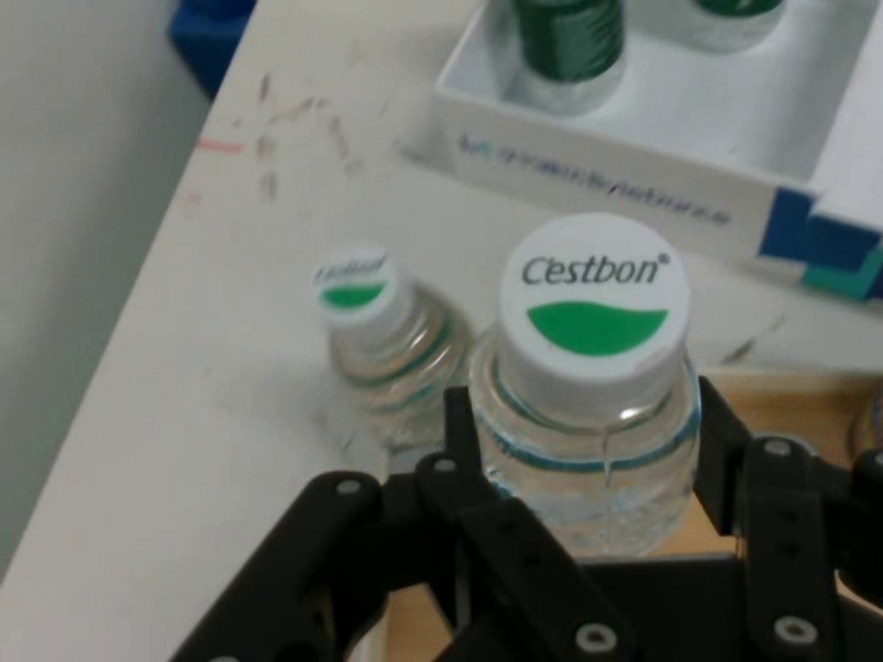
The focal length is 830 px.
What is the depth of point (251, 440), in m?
0.458
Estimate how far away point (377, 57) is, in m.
0.558
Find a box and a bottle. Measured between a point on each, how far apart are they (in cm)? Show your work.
Box: at (747, 152), depth ≈ 47.2 cm
Bottle: at (571, 37), depth ≈ 43.8 cm
Difference across the image ≈ 11.6 cm
Depth difference = 47.2 - 43.8 = 3.4 cm
Distance = sqrt(difference across the image^2 + depth difference^2) = sqrt(11.6^2 + 3.4^2) = 12.1 cm
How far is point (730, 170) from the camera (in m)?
0.386
